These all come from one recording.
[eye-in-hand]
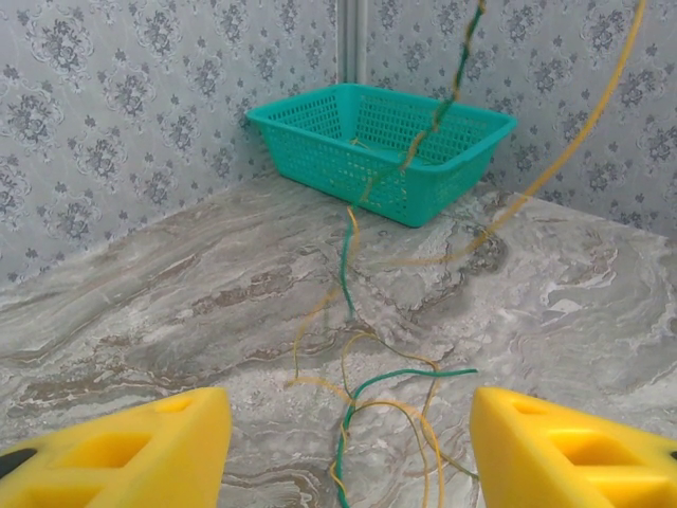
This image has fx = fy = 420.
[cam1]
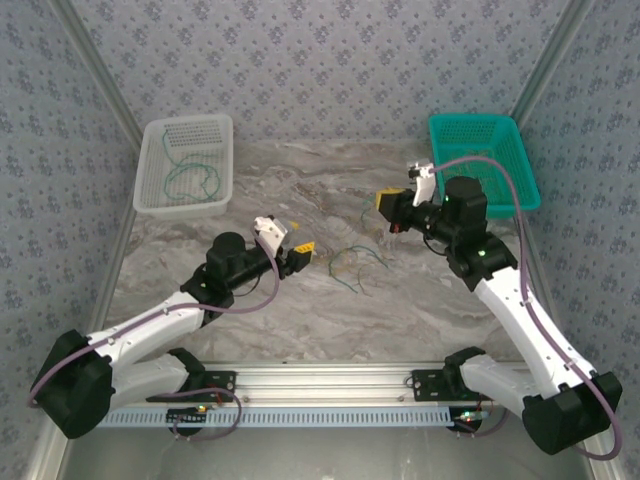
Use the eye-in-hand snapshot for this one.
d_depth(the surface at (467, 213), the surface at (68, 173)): 0.11 m
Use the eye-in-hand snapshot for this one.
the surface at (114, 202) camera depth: 0.55 m
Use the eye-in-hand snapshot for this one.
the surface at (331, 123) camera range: 0.78 m
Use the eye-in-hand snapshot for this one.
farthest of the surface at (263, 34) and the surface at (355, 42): The surface at (355, 42)
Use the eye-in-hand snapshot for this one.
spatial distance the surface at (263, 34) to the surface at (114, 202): 0.34 m
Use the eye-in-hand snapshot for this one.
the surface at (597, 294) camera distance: 0.46 m
